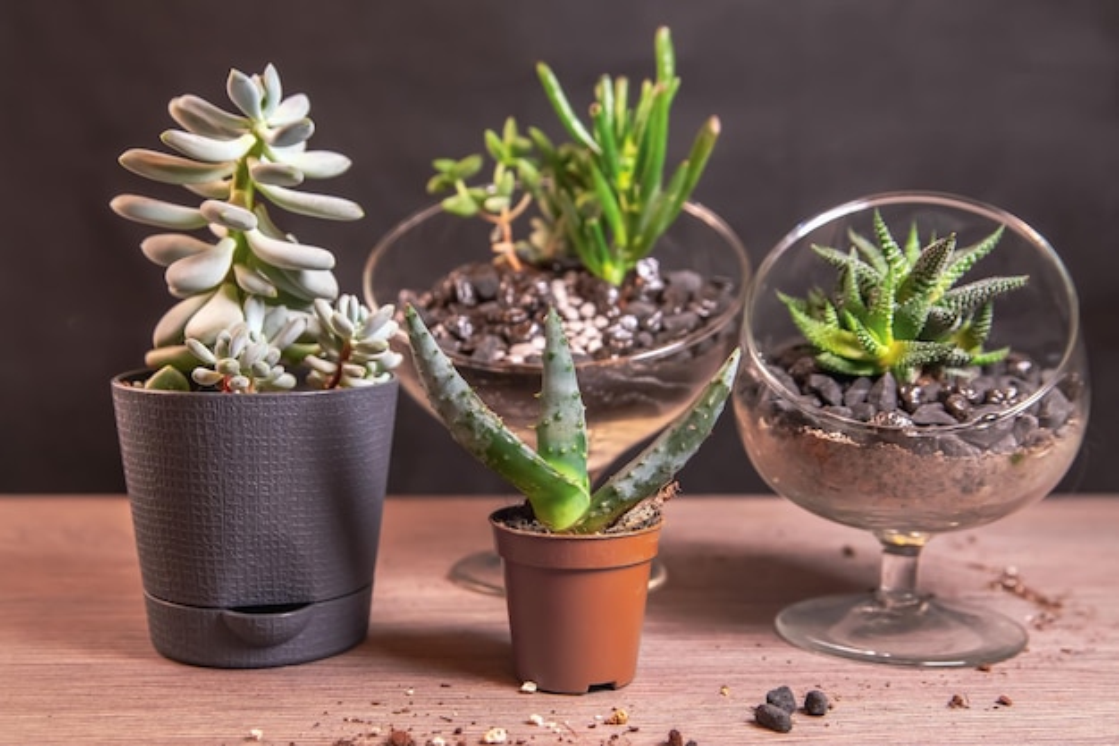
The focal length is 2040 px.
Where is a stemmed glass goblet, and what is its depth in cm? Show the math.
Position in the image: (908, 453)
Edge pixels: (887, 661), (944, 195)
Apparent size = sqrt((944 - 887)^2 + (661 - 195)^2) = 469 px
Physical size: about 16.4 cm
Depth = focal length * physical size / apparent size = 2040 * 16.4 / 469 = 71.3 cm
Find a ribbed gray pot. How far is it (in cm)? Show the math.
Position in the image: (254, 517)
Edge pixels: (247, 396), (265, 664)
Apparent size = sqrt((265 - 247)^2 + (664 - 396)^2) = 269 px
Physical size: about 8.9 cm
Depth = focal length * physical size / apparent size = 2040 * 8.9 / 269 = 67.5 cm
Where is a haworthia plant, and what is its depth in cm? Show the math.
Position in the image: (562, 435)
Edge pixels: (426, 392), (680, 467)
Apparent size = sqrt((680 - 426)^2 + (467 - 392)^2) = 265 px
Physical size: about 8.4 cm
Depth = focal length * physical size / apparent size = 2040 * 8.4 / 265 = 64.7 cm
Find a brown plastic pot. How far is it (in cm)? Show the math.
Position in the image: (574, 603)
Edge pixels: (522, 508), (594, 687)
Apparent size = sqrt((594 - 522)^2 + (687 - 508)^2) = 193 px
Physical size: about 6.2 cm
Depth = focal length * physical size / apparent size = 2040 * 6.2 / 193 = 65.5 cm
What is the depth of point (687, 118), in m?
0.992
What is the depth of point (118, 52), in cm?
97.1
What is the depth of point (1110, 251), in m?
1.007
